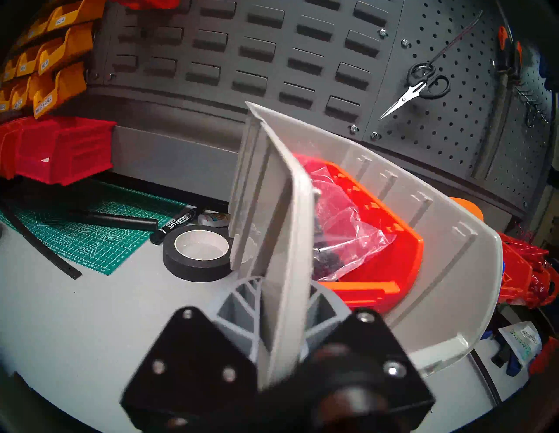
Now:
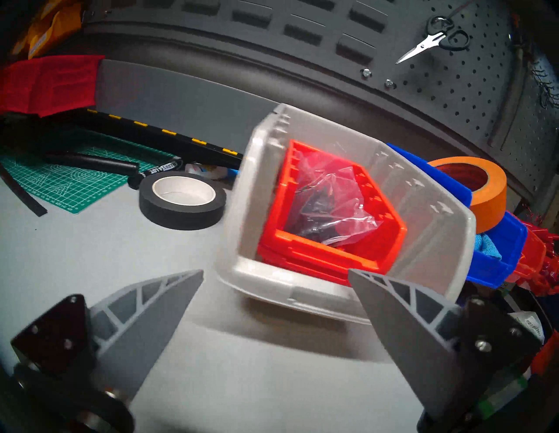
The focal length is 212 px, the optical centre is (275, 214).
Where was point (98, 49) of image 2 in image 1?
[107, 112]
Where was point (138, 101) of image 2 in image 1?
[154, 165]
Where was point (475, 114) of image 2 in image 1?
[458, 150]
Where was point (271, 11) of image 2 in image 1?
[266, 80]
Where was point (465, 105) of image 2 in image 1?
[448, 144]
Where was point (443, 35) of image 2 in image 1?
[423, 84]
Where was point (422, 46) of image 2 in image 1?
[403, 100]
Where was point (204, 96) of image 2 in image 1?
[213, 161]
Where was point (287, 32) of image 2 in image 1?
[282, 98]
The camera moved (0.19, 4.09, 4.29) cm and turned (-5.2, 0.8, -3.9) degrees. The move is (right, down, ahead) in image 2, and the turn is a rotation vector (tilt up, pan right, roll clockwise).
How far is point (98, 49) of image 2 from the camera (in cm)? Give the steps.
Same point in image 1: (107, 112)
Lens distortion: too large to triangulate
Estimated depth ≈ 26.6 cm
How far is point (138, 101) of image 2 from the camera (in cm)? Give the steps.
Same point in image 1: (154, 165)
Lens distortion: too large to triangulate
Estimated depth ≈ 27.5 cm
